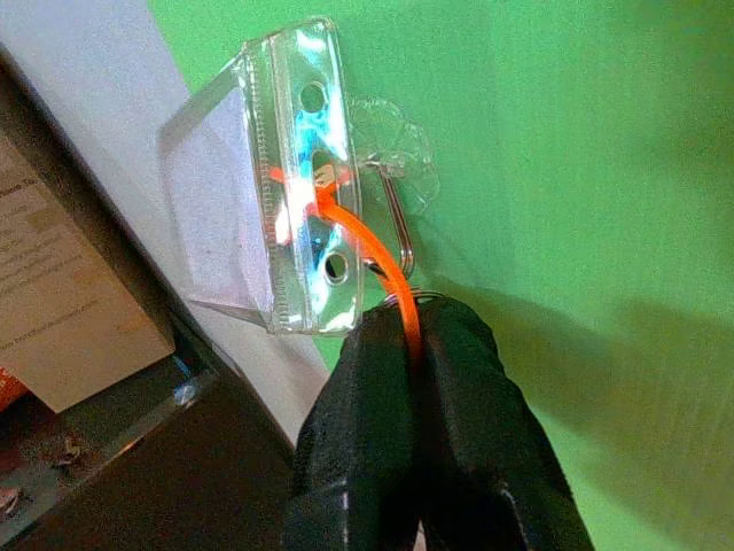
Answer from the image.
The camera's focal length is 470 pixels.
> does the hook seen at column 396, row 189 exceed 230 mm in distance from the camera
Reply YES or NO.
NO
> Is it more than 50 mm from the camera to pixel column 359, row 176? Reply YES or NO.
YES
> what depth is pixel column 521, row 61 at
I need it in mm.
71
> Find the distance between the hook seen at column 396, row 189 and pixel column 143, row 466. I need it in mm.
573
